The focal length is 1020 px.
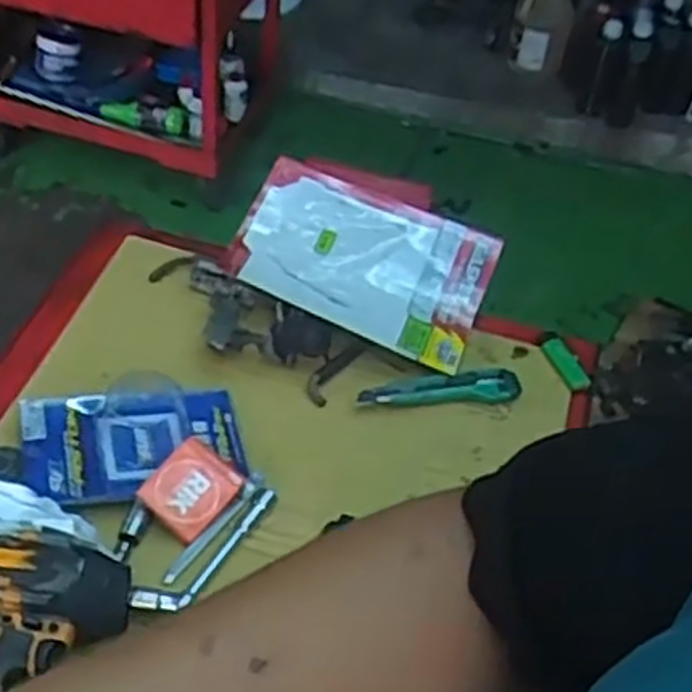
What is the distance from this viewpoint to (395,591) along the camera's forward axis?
0.365 meters

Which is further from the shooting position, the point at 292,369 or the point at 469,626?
the point at 292,369

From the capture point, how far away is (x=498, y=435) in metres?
1.035

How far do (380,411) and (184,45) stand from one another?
1360 mm

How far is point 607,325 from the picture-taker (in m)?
2.177

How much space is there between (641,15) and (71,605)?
2352 millimetres

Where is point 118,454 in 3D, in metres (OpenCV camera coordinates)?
(-0.215, 0.102, 0.948)

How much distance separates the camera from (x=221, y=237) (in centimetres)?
230.4

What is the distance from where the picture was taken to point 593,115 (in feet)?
8.633

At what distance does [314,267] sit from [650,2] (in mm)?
1955

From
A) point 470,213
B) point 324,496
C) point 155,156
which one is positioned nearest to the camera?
point 324,496

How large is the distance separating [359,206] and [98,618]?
0.563 metres

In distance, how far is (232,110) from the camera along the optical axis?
2267 mm

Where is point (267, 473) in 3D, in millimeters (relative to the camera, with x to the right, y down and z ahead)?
(-73, 120, 945)

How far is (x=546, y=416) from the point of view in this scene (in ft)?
3.453

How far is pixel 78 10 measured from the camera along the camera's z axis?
2.067m

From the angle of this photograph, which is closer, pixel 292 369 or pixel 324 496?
pixel 324 496

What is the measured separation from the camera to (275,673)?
34.7 cm

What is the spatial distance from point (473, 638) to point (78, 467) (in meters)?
0.631

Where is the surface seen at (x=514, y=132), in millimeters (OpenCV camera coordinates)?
(430, -547, 2641)

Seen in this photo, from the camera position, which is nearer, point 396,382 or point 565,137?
point 396,382

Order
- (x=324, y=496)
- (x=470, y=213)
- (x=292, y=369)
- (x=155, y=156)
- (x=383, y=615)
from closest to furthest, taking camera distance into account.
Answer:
(x=383, y=615) < (x=324, y=496) < (x=292, y=369) < (x=155, y=156) < (x=470, y=213)

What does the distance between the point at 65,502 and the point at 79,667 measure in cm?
57.5
